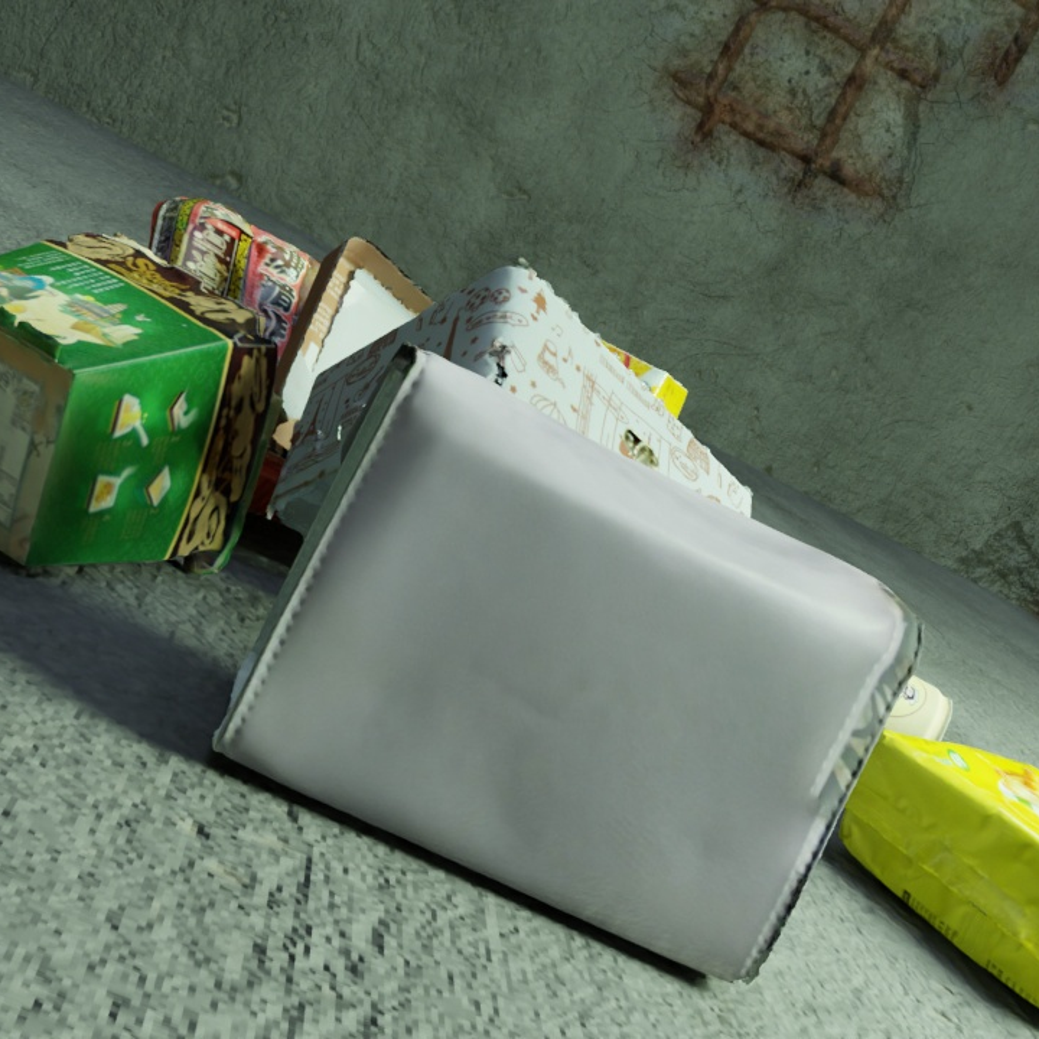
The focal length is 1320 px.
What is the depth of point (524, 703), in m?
0.401
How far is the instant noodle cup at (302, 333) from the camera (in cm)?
69.2
